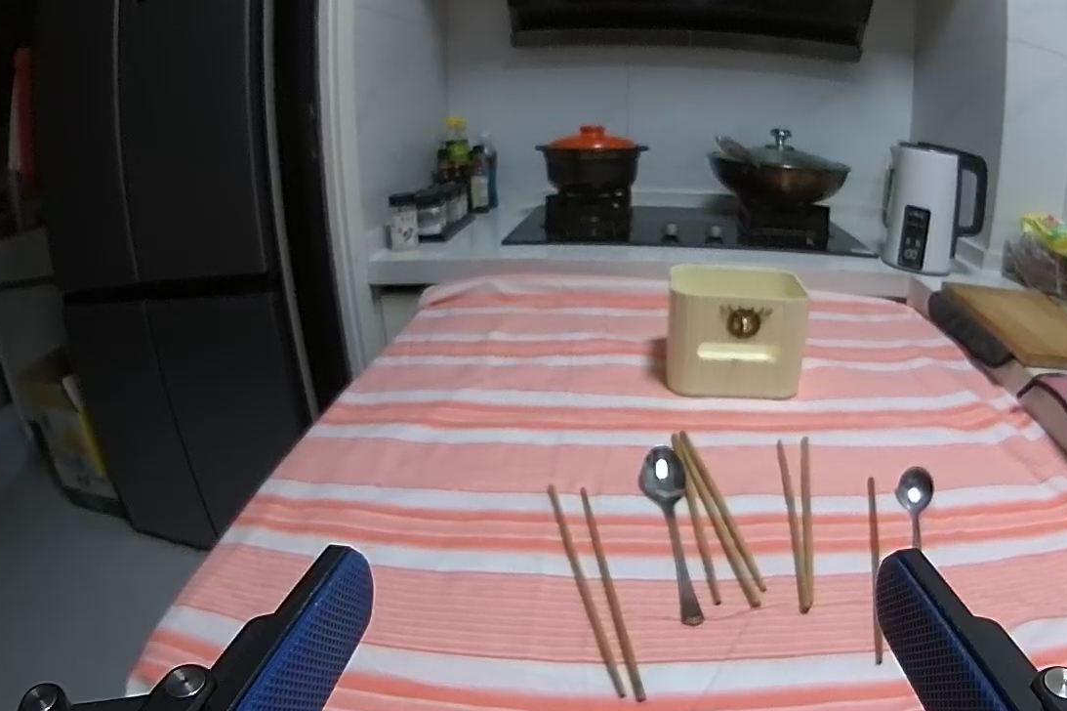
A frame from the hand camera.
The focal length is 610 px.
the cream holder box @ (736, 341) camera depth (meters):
0.679
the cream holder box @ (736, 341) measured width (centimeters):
16.4
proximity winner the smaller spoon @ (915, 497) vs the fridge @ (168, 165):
smaller spoon
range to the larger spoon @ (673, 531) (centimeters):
48.8
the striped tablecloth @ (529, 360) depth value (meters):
0.795
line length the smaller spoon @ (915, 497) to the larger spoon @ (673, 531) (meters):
0.233
